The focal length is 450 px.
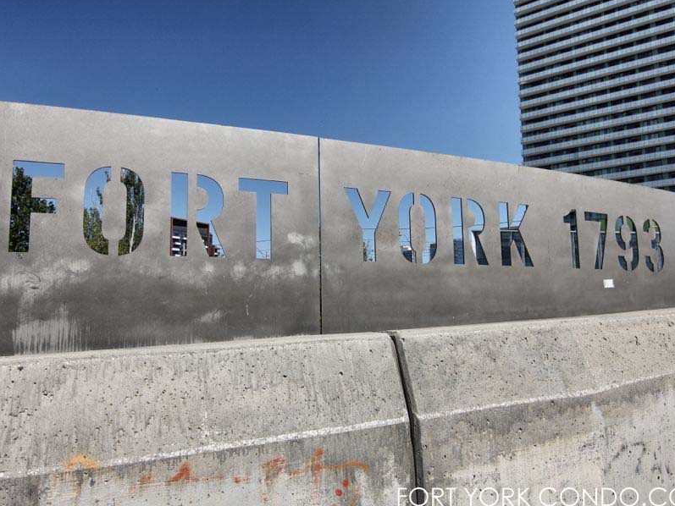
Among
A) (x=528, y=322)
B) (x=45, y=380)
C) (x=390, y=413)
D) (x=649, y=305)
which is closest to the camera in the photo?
(x=45, y=380)

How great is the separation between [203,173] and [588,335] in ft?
10.3

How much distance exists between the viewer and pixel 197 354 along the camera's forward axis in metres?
2.36

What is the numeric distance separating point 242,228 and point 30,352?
1523mm

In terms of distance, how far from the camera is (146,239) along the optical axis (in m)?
3.06

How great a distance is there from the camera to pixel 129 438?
2084mm

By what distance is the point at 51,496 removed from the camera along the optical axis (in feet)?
6.31

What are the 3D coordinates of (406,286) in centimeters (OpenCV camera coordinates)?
(60, 29, 393)

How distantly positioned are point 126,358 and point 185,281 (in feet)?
3.18

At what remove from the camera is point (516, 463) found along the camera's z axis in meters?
2.74

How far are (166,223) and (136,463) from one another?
1593mm

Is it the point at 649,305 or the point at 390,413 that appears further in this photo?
the point at 649,305

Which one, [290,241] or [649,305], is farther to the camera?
[649,305]

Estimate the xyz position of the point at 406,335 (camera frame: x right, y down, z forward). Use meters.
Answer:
(0.44, 0.53, 2.86)

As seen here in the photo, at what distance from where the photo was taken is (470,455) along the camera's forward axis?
8.62ft

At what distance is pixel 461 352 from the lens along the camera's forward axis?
9.59ft

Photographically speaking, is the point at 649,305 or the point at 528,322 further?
the point at 649,305

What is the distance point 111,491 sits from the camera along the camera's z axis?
2.00m

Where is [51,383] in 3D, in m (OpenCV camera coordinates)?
(-1.34, 0.61, 2.10)

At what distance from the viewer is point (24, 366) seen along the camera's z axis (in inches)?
82.5

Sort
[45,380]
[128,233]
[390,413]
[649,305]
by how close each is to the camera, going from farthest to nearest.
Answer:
[649,305] → [128,233] → [390,413] → [45,380]

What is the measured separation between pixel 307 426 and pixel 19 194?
230 centimetres

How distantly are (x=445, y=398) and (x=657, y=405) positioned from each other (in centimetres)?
191
